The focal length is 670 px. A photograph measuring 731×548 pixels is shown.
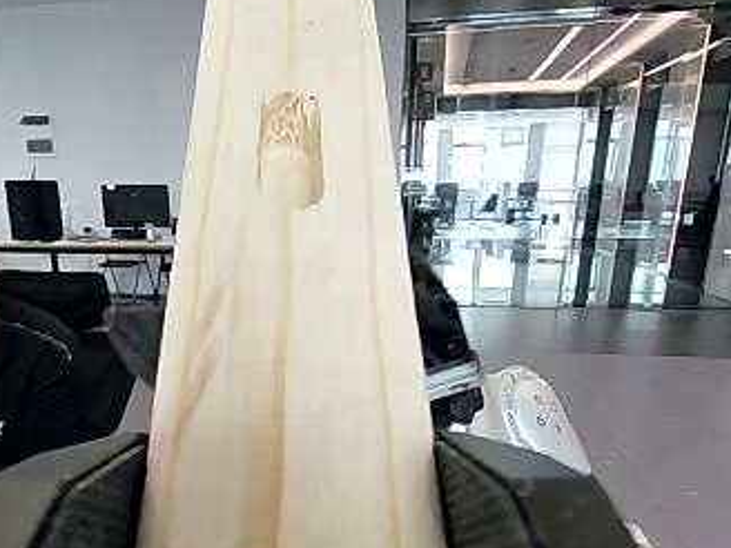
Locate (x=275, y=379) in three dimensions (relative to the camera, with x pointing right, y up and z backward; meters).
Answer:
(-0.013, -0.015, -0.093)

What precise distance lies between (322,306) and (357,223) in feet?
0.06

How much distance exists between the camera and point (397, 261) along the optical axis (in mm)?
109

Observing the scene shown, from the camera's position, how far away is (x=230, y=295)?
0.10m

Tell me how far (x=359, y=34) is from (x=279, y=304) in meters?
0.07

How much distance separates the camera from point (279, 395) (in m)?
0.09

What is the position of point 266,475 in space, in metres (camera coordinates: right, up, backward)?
(-0.013, -0.026, -0.083)

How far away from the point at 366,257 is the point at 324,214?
0.01 meters

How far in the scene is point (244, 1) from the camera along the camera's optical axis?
0.493 ft

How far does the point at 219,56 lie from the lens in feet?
0.45

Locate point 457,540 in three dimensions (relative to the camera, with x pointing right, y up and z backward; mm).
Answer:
(11, -32, -79)

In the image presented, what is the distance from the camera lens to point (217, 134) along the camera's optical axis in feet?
0.41

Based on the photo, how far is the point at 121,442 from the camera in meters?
0.08

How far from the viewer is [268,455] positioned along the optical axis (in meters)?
0.09

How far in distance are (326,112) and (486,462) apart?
77 mm

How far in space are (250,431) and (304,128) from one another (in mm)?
61

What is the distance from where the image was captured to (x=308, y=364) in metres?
0.10
